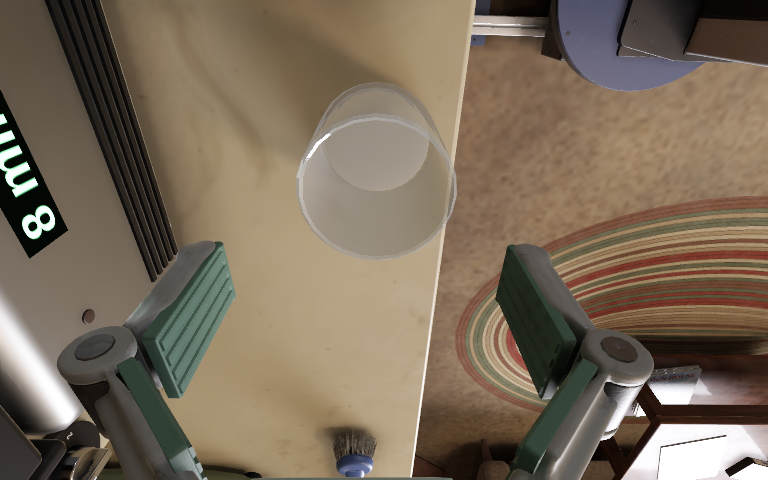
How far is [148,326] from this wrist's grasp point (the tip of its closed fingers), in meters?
0.068

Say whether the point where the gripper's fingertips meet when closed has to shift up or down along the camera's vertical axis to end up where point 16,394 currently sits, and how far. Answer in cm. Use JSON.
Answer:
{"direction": "down", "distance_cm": 5.8}

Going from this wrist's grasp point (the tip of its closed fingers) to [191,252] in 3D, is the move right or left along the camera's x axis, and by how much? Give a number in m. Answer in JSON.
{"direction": "left", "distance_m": 0.055}

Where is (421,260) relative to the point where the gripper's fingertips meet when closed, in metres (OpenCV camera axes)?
(0.037, 0.006, 0.178)

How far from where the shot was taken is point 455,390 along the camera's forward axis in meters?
1.846

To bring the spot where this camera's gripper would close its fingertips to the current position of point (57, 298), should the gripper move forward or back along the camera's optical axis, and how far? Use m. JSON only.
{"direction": "forward", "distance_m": 0.041}

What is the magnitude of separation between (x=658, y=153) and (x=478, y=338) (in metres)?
0.958

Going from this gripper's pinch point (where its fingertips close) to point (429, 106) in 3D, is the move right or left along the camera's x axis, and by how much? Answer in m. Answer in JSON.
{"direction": "right", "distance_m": 0.036}

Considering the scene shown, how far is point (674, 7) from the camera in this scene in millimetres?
782

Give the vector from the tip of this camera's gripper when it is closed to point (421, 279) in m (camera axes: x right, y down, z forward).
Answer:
(0.038, 0.023, 0.189)

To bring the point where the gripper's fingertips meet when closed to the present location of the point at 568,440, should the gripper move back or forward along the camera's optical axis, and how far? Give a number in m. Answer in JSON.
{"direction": "back", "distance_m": 0.064}

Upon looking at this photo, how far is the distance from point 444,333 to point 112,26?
5.149 ft

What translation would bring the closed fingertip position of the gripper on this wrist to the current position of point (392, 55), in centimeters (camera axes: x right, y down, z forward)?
(1.1, -12.4, 9.6)

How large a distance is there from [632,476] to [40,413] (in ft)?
6.048

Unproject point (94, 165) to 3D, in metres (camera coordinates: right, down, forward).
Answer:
(-0.153, -0.039, 0.199)

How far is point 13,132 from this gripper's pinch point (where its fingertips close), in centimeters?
15.5

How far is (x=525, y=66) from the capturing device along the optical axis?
1074 millimetres

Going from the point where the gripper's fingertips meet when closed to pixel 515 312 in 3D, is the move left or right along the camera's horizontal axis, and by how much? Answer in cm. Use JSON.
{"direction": "right", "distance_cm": 4.9}

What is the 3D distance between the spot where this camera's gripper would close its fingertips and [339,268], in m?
0.185

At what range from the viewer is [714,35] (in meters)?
0.754
